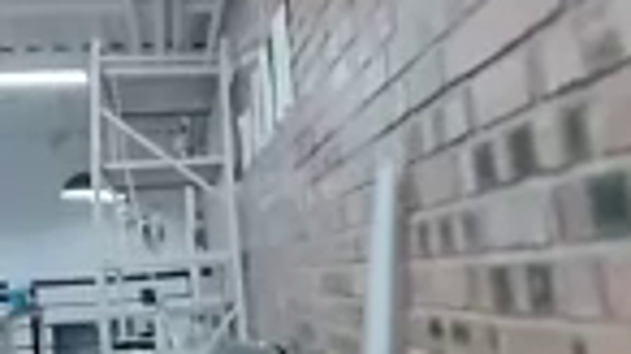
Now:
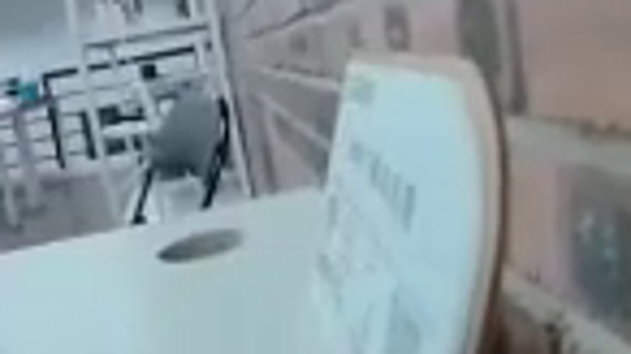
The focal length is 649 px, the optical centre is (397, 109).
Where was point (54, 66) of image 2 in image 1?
[48, 276]
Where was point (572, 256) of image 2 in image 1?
out of view
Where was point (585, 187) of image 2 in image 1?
out of view
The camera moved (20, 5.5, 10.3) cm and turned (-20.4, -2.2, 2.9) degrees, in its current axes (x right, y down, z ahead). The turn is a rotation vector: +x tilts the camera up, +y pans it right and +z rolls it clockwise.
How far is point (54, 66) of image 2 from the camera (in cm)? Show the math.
Match in image 1: (48, 276)
Lens distortion: too large to triangulate
Depth: about 484.0 cm
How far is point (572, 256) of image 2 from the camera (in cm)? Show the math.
Match in image 1: out of view, so can't triangulate
Depth: about 19.6 cm
